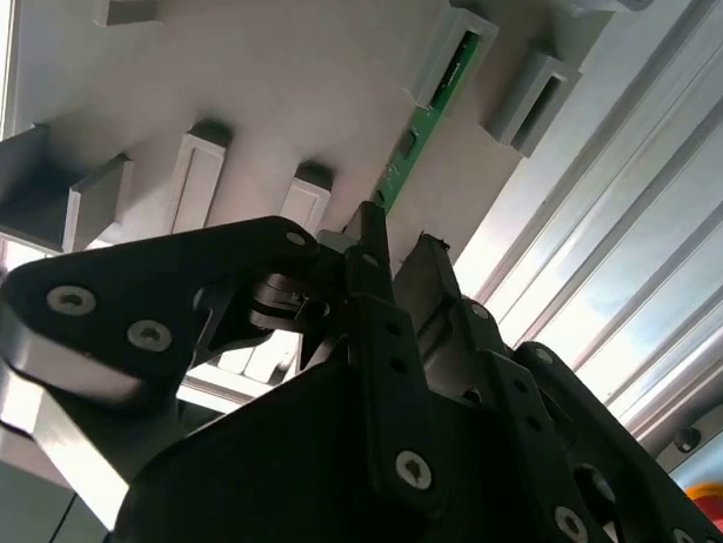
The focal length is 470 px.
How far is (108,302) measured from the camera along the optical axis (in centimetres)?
7.4

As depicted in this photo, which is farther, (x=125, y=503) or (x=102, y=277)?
(x=102, y=277)

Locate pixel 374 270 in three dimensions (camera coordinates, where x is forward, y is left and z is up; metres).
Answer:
(0.118, -0.003, 0.000)

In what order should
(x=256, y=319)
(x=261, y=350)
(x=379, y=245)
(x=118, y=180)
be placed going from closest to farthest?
(x=256, y=319) < (x=379, y=245) < (x=118, y=180) < (x=261, y=350)

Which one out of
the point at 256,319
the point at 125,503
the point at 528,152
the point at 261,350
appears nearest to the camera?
the point at 125,503

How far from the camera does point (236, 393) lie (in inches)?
11.54

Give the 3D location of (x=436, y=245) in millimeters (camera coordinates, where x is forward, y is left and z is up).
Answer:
(153, -25, 9)

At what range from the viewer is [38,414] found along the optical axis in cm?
7.1

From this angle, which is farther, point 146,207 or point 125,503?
point 146,207

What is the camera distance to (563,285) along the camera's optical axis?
249 millimetres

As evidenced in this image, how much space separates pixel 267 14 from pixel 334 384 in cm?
15.3

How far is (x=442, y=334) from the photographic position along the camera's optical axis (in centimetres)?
12.5

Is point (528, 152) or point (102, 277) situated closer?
point (102, 277)

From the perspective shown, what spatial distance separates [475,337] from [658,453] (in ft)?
0.935

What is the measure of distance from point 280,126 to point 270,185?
2.7cm

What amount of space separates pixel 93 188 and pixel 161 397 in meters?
0.145

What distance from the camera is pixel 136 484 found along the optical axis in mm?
57

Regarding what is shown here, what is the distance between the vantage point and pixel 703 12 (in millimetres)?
181

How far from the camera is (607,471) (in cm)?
9.5

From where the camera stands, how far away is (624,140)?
0.681 feet

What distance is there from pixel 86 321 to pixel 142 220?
0.167m

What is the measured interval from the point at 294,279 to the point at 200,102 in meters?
0.119

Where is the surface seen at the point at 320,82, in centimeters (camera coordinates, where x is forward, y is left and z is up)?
(18.8, 1.7, 7.7)
